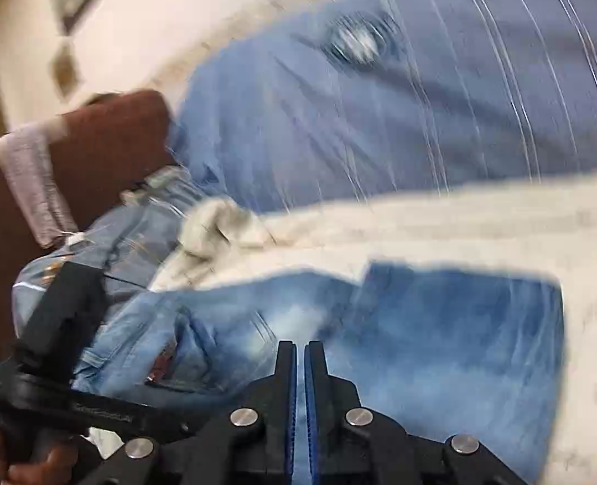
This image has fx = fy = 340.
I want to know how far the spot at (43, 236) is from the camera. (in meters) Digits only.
0.745
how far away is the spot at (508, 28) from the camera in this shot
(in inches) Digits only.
14.8
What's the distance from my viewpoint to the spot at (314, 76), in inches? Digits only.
23.1
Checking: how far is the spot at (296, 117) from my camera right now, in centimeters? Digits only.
61.8
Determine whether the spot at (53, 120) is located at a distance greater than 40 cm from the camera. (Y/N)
Y.
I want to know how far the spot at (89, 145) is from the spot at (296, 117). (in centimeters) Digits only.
70.8
